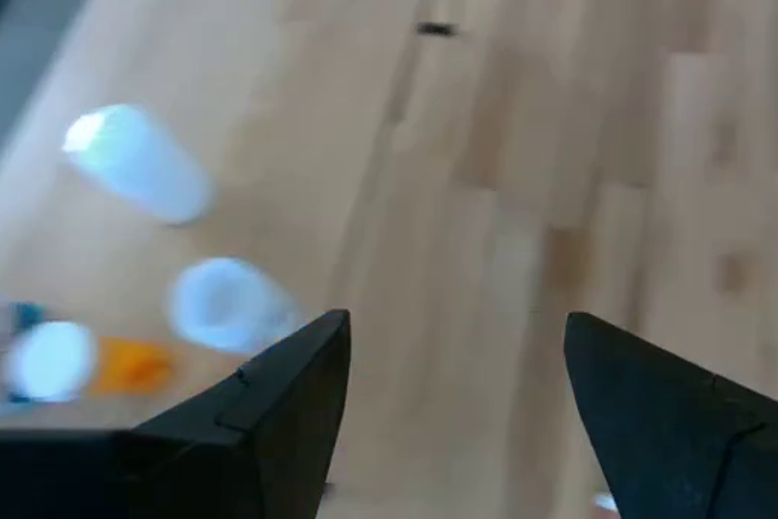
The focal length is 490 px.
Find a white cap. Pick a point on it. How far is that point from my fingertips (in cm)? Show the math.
Where the fingertips would meet: pixel (469, 336), depth ≈ 11.0 cm
White cap: pixel (50, 361), depth ≈ 16.8 cm
Forward = object depth - fingertip depth = 16.8 - 11.0 = 5.8 cm
Right of the fingertips ≈ -13.9 cm
Down from the fingertips ≈ 1.9 cm
Straight-line distance = sqrt(forward^2 + right^2 + down^2) = sqrt(5.8^2 + (-13.9)^2 + 1.9^2) = 15.2 cm
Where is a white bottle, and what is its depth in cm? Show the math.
Pixel: (122, 147)
Edges: (85, 115), (198, 216)
Apparent size = sqrt((198 - 85)^2 + (216 - 115)^2) = 152 px
Actual size ≈ 6.6 cm
Depth = focal length * actual size / apparent size = 490 * 6.6 / 152 = 21.3 cm
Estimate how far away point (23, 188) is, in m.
0.255
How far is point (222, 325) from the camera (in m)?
0.171
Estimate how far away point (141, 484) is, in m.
0.036
